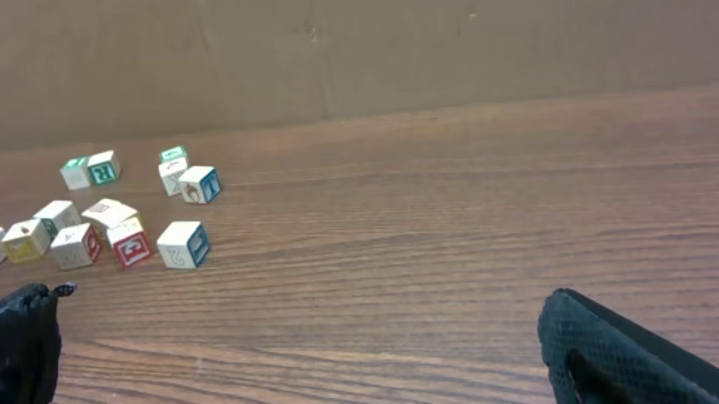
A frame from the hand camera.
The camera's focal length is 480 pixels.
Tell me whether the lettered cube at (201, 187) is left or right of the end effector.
left
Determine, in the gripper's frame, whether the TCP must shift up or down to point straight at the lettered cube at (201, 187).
down
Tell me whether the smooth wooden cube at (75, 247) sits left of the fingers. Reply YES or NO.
YES
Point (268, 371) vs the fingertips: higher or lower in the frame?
lower
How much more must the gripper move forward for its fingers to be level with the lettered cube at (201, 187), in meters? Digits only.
0.367
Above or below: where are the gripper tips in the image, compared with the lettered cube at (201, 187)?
below
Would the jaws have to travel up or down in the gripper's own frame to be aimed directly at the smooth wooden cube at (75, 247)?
down
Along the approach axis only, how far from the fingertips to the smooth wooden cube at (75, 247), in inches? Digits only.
11.5
